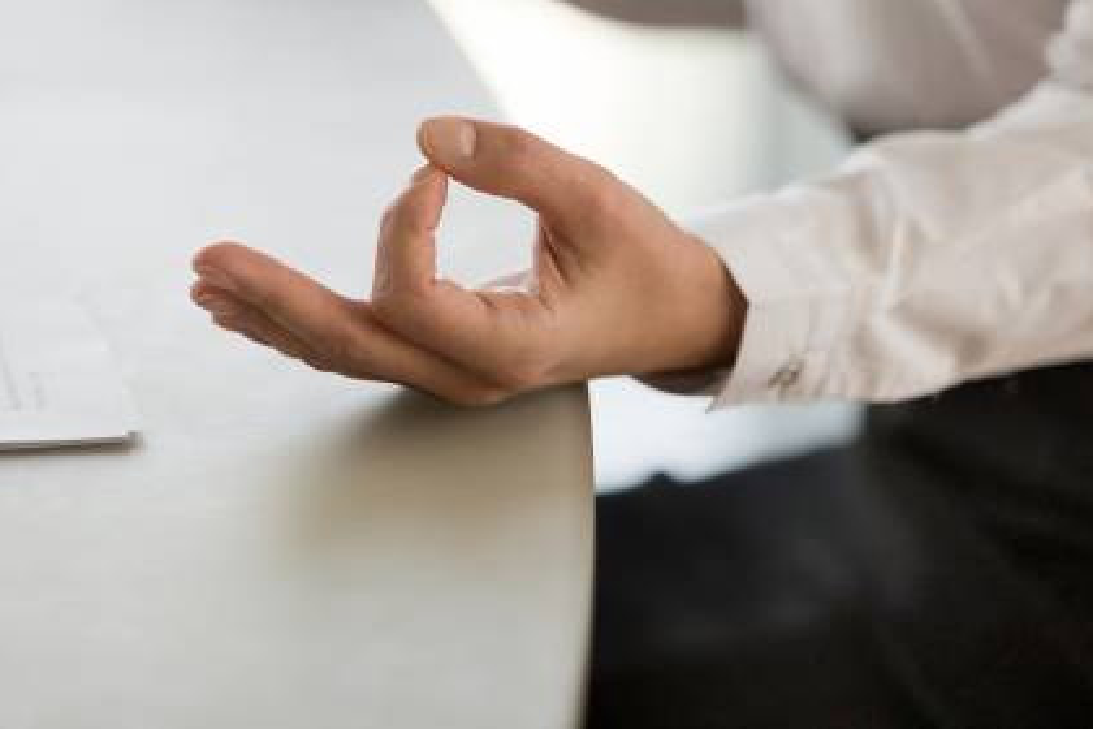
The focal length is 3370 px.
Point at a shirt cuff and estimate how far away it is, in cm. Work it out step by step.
Position in the image: (779, 308)
Edges: (750, 196), (802, 399)
Apparent span = √((802 − 750)² + (399 − 196)²) = 210 px
Real span ≈ 6.3 cm
Depth = focal length × real span / apparent span = 3370 × 6.3 / 210 = 101.1 cm
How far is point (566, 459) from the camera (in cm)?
95.0
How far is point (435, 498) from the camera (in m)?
0.93
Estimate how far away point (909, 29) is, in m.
1.18
